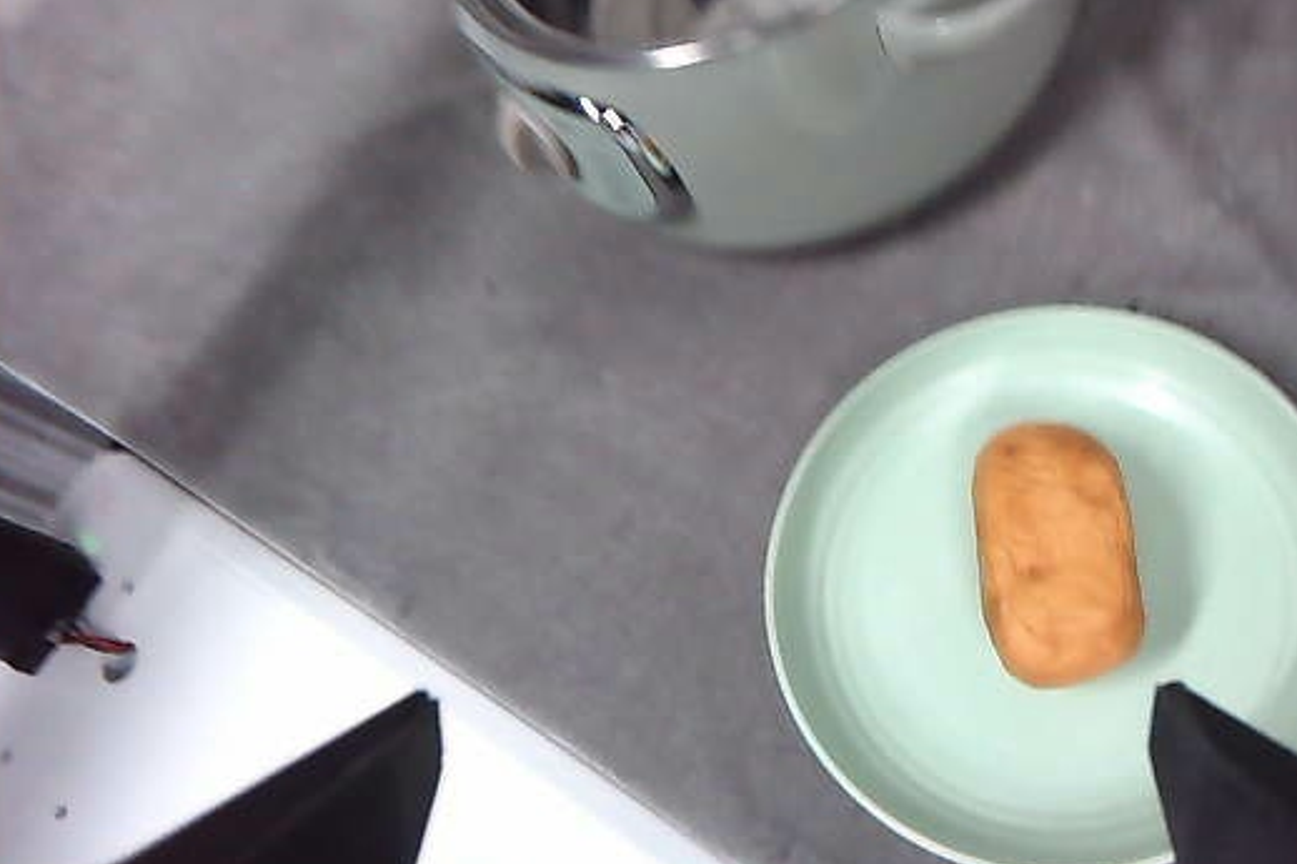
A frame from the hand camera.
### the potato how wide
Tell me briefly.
Just about 5.0 centimetres.

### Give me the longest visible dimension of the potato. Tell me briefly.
8.8 centimetres.

